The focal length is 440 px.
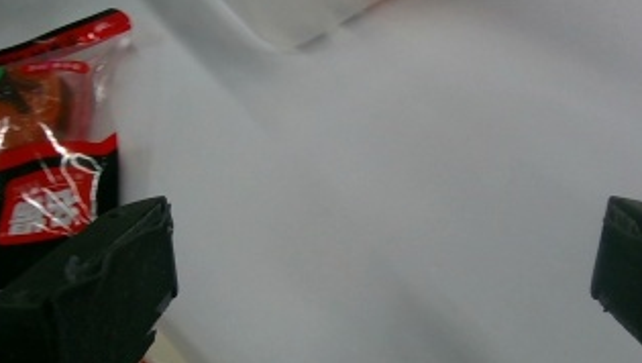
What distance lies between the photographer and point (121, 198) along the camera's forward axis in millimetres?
211

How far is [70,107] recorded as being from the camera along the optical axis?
0.226 meters

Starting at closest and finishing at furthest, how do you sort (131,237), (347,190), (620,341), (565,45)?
(131,237)
(620,341)
(347,190)
(565,45)

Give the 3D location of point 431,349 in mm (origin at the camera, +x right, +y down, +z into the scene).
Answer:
(39, 59, 153)

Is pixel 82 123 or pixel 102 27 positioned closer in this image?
pixel 82 123

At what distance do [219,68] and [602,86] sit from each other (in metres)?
0.196

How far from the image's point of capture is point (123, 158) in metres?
0.224

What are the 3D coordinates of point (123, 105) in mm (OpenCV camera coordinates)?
(-106, -41, 244)

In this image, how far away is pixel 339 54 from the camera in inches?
9.45

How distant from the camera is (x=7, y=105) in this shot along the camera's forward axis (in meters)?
0.221

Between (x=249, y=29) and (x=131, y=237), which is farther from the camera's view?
(x=249, y=29)

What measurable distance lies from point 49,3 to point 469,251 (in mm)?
314

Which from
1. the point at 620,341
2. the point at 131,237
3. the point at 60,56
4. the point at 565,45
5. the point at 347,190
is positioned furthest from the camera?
the point at 60,56

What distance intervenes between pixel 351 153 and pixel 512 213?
0.074 metres

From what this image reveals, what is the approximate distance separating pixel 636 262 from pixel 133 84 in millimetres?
248

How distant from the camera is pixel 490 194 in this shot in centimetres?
18.2

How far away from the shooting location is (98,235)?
0.076 meters

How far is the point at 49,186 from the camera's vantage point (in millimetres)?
203

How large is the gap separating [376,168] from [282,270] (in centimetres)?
6.1

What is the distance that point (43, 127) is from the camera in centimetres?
21.6

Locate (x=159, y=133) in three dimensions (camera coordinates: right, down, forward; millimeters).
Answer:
(-81, -24, 229)

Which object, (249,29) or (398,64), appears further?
(249,29)
